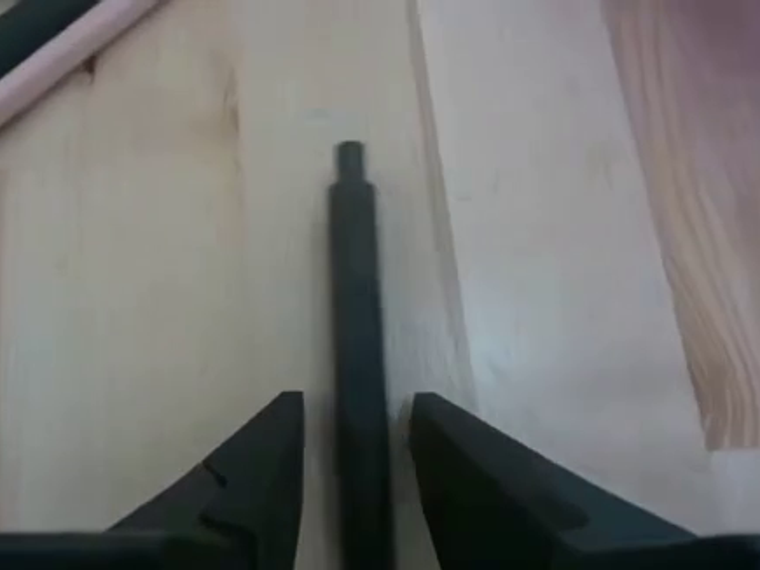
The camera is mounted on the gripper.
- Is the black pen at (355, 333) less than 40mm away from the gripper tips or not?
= Yes
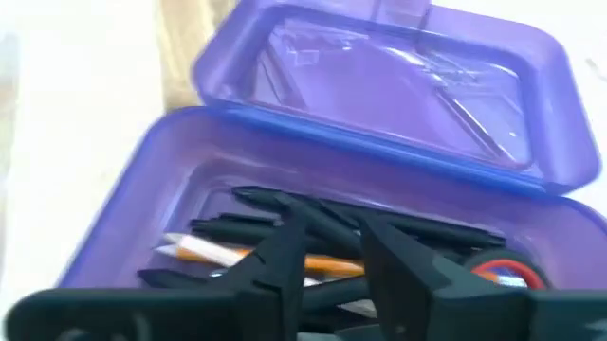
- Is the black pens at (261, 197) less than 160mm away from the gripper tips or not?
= Yes
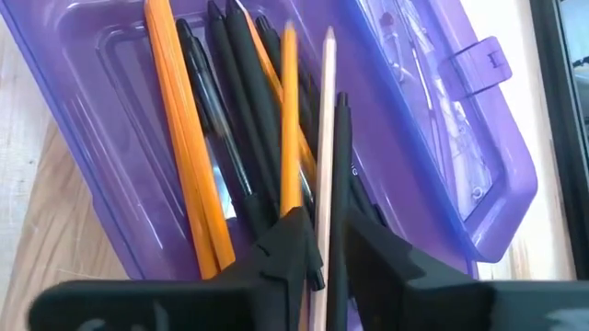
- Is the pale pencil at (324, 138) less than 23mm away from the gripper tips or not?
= No
